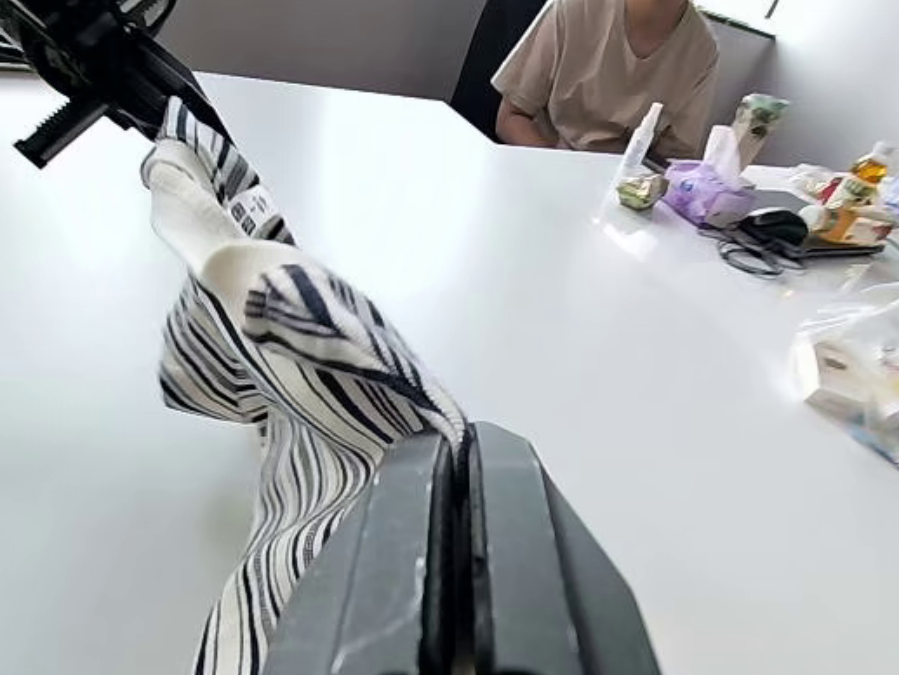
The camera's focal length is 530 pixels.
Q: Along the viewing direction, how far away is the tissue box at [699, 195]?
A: about 83.0 centimeters
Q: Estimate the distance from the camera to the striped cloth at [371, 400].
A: about 9.5 centimeters
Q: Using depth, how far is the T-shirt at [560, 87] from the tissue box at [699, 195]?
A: about 54.2 centimeters
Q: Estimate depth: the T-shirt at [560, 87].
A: about 118.3 centimeters
